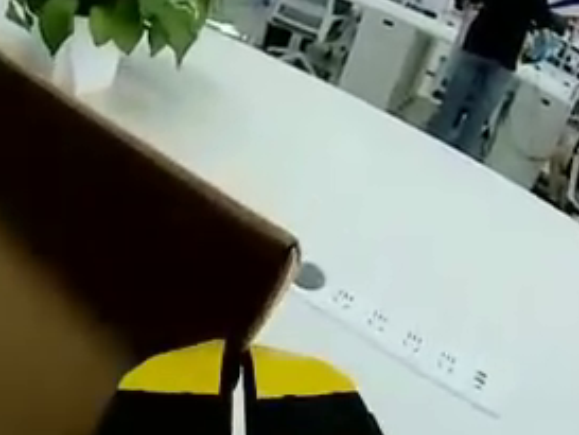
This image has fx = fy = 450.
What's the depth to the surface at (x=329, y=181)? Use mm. 626 millimeters
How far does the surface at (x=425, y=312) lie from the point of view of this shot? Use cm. 46.7 centimeters
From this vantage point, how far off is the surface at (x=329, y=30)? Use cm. 318.8 centimeters
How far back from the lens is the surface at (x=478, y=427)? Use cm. 35.7 centimeters
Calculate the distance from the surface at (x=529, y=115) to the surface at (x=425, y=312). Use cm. 263.4 centimeters
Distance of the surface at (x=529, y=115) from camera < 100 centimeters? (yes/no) no
